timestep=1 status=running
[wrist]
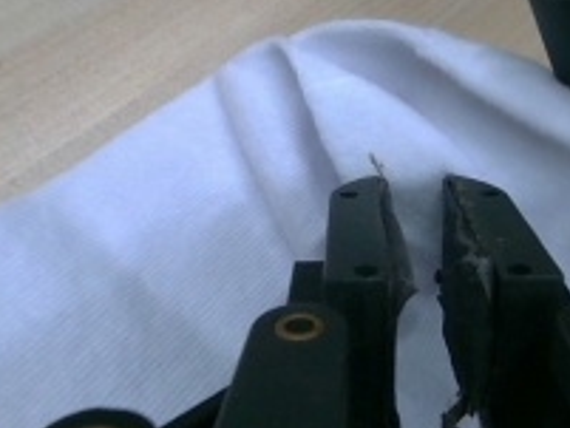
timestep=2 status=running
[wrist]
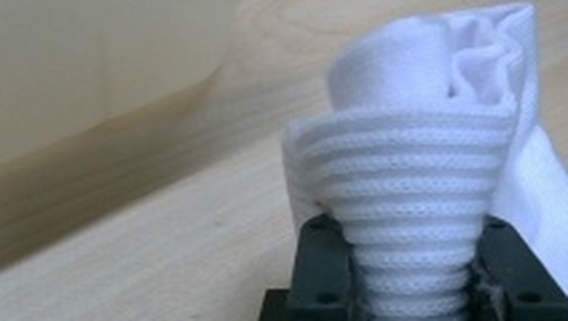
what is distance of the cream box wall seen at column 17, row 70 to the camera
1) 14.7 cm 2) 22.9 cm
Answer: 1) 14.7 cm
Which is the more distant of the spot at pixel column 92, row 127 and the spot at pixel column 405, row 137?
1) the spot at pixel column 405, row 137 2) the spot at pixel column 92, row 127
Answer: 2) the spot at pixel column 92, row 127
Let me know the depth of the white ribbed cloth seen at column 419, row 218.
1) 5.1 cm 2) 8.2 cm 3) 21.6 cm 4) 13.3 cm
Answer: 2) 8.2 cm
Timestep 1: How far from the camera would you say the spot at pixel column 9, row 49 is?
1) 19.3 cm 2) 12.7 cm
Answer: 2) 12.7 cm
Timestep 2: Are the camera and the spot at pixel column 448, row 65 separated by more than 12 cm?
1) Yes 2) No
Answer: 2) No
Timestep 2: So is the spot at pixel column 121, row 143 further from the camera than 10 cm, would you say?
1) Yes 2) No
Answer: 1) Yes
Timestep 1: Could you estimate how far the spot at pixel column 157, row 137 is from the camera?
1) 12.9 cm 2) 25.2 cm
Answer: 1) 12.9 cm
